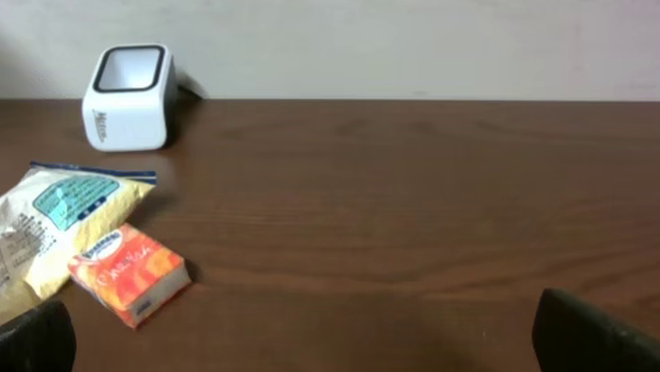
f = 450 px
Could you estimate how far the scanner is from the fingertips of the gripper?
Options: 446 millimeters | 964 millimeters
Answer:
446 millimeters
Left/right offset of the orange box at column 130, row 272 with respect to the end effector?
Options: 112 millimeters left | 112 millimeters right
Answer:
112 millimeters left
In the direction the gripper is pointing, how far off is the orange box?
Options: 175 millimeters | 384 millimeters
Answer:
175 millimeters
